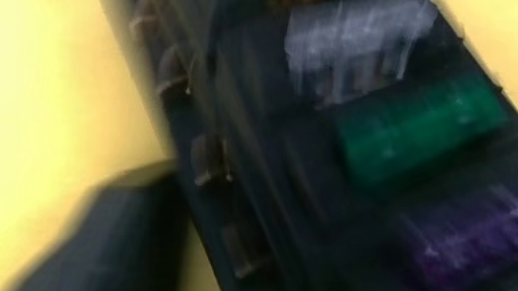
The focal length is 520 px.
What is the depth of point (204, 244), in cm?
7.9
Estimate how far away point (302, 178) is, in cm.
6.9
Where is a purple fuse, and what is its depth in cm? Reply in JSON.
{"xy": [462, 242], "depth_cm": 6.6}
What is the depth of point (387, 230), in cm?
6.7
